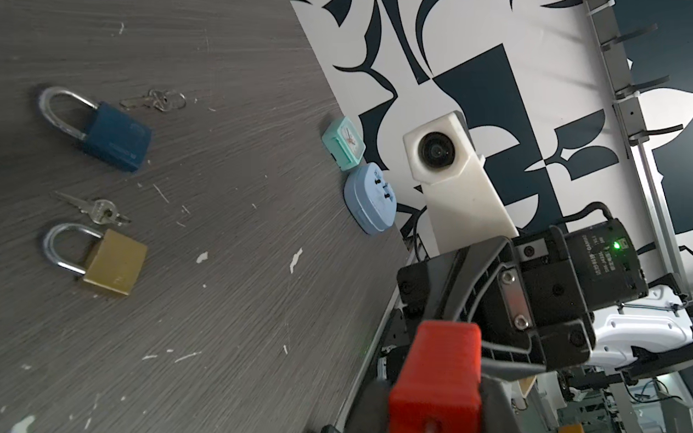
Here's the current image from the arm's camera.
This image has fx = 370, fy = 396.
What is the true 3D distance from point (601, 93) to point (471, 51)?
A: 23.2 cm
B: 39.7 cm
A
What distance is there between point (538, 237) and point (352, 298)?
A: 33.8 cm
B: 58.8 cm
A
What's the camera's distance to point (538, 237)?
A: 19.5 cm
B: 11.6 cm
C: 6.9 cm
A
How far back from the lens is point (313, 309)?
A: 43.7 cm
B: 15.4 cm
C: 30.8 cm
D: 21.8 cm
A
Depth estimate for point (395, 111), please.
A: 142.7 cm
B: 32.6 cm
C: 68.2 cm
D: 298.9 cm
C
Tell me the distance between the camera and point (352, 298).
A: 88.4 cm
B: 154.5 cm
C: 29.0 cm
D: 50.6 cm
D
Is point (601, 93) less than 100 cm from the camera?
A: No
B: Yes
B
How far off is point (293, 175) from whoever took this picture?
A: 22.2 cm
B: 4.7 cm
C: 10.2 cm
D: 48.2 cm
D
